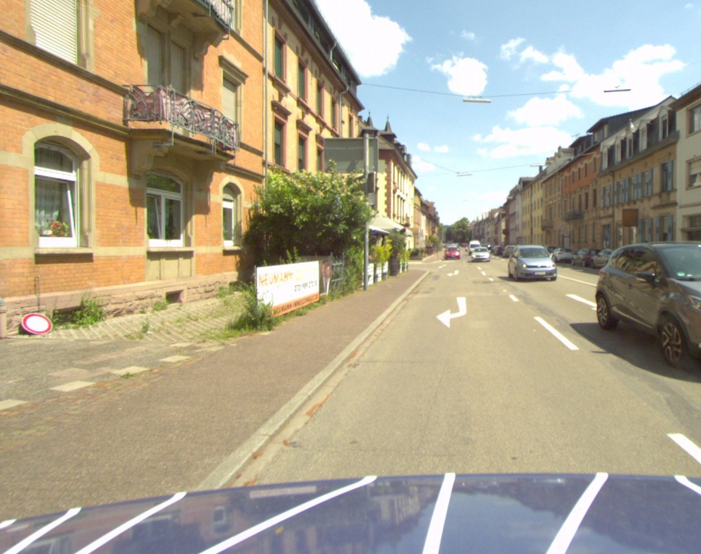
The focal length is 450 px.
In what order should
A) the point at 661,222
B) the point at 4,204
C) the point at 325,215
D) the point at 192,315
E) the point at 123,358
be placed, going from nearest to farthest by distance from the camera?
the point at 123,358
the point at 4,204
the point at 192,315
the point at 325,215
the point at 661,222

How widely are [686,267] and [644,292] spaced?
1.53 meters

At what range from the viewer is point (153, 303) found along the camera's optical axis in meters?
11.8

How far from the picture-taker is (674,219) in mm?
23385

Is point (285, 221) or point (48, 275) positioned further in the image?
point (285, 221)

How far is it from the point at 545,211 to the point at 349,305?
57.5 metres

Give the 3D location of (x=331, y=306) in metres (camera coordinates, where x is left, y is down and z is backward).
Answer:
(0.37, 0.79, -12.78)

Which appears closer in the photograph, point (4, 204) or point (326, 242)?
point (4, 204)

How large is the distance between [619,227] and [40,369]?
1456 inches

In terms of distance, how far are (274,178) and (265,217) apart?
5.95 ft

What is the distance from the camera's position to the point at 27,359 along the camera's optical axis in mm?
7670

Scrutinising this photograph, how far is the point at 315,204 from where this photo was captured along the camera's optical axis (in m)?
14.8

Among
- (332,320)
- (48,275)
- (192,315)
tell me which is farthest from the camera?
(192,315)

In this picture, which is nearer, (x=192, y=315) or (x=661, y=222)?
(x=192, y=315)

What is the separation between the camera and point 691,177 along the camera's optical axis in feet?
70.5

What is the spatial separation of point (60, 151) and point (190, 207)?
151 inches

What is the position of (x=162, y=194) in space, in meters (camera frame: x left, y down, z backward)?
(4.61, -2.17, -12.90)

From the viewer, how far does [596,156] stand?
3786 centimetres

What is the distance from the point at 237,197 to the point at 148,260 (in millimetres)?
4652

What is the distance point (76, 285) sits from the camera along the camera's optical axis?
9.83 meters

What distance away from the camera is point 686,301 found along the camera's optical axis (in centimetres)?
470

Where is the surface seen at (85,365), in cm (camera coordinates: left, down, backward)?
(344, 117, -719)

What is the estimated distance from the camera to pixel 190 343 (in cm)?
846
